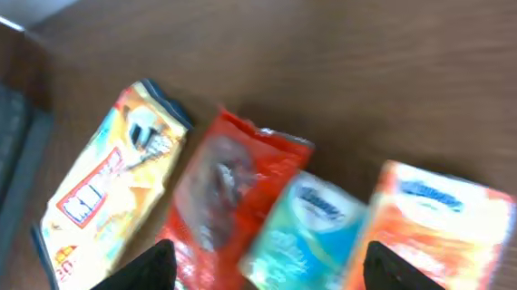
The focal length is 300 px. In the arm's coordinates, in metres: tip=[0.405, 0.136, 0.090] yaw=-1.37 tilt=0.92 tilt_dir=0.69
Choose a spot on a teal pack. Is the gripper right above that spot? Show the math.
Teal pack: pixel (303, 235)
Where the gripper would land: (342, 255)
Gap right in the picture: about -0.020 m
Gap up in the picture: about 0.011 m
Picture right, in the arm's axes = (cos(yaw), sin(yaw)) = (cos(-1.37), sin(-1.37)) = (0.199, -0.980)
Picture up, in the arm's axes = (-sin(yaw), cos(yaw)) = (0.980, 0.199)
Move = gap right * picture right + gap up * picture up = -0.020 * (0.199, -0.980) + 0.011 * (0.980, 0.199) = (0.007, 0.022) m
Goal = tip + move = (0.405, 0.136) + (0.007, 0.022) = (0.412, 0.158) m
Distance to move = sqrt(0.007^2 + 0.022^2) = 0.023 m
Lined up (within 0.02 m)? 0.023 >= 0.02, so no
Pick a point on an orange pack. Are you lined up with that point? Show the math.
Orange pack: pixel (434, 230)
Where the gripper would land: (342, 255)
Gap right in the picture: about 0.044 m
Gap up in the picture: about 0.011 m
Picture right, in the arm's axes = (cos(yaw), sin(yaw)) = (cos(-1.37), sin(-1.37)) = (0.199, -0.980)
Picture up, in the arm's axes = (-sin(yaw), cos(yaw)) = (0.980, 0.199)
Move = gap right * picture right + gap up * picture up = 0.044 * (0.199, -0.980) + 0.011 * (0.980, 0.199) = (0.020, -0.041) m
Goal = tip + move = (0.405, 0.136) + (0.020, -0.041) = (0.425, 0.095) m
Distance to move = sqrt(0.020^2 + (-0.041)^2) = 0.046 m
Lined up (within 0.02 m)? 0.046 >= 0.02, so no
